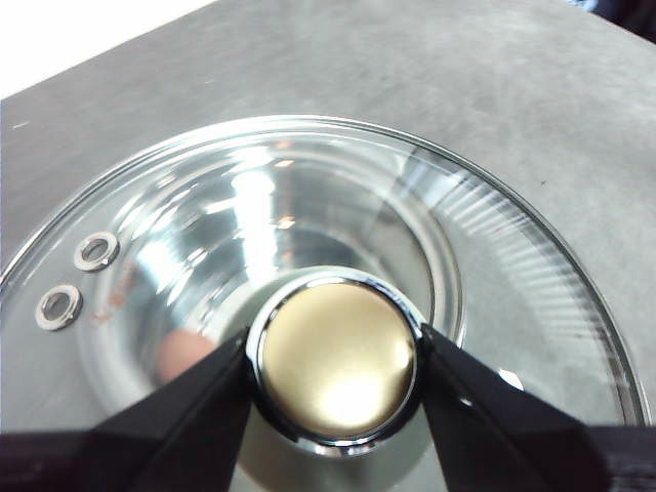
How much farther than the spot at (217, 321) is the spot at (317, 22) from the camera?
=> 45.7 cm
41 cm: is the spot at (113, 212) farther than that from the camera?
=> no
Distance between the spot at (317, 22) and the spot at (504, 217) please
=> 57.7 cm
Estimate the true distance between the spot at (113, 212) and the spot at (268, 90).
=> 42.4 cm
The spot at (533, 82) and the spot at (504, 217): which one is nearer to the camera?
=> the spot at (504, 217)
